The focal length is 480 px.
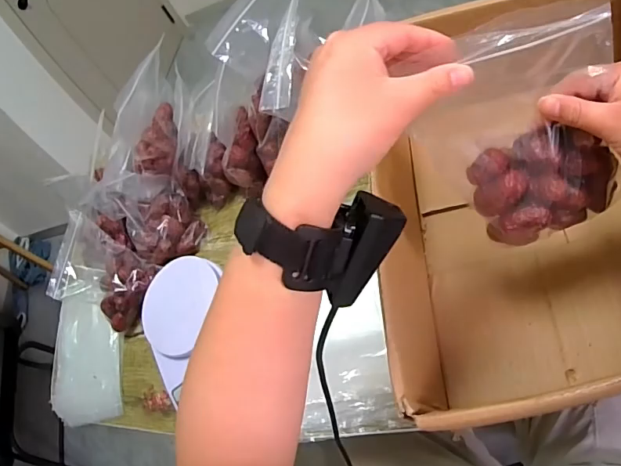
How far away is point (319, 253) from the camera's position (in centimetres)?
25.0

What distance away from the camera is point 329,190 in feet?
0.79

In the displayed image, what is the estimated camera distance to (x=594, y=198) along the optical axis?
1.024 feet

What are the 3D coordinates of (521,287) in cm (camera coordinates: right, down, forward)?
(20.8, 5.8, 44.9)

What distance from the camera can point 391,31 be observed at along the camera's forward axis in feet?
0.81

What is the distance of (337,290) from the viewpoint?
30.4 centimetres

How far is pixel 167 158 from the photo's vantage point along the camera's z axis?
0.66m

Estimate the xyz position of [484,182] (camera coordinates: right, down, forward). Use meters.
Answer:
(0.124, -0.036, 0.330)

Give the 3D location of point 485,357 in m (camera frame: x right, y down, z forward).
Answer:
(0.168, 0.127, 0.448)

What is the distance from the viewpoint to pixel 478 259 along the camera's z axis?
0.48 metres

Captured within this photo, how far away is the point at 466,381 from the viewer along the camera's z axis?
446mm

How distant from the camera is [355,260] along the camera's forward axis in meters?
0.29

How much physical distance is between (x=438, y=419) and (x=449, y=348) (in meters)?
0.17
